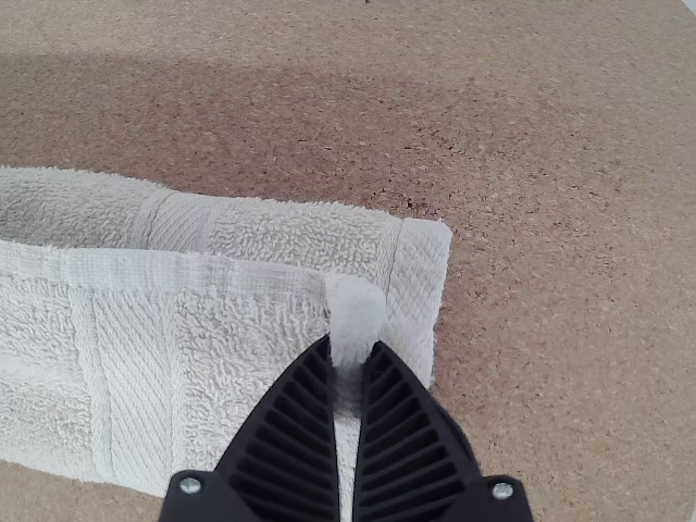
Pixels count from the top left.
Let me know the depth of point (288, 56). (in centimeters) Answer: 20.0 centimetres
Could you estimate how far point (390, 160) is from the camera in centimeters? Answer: 19.5 centimetres
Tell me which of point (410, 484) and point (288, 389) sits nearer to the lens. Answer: point (410, 484)
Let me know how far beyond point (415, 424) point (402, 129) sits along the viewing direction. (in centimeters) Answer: 8.3 centimetres
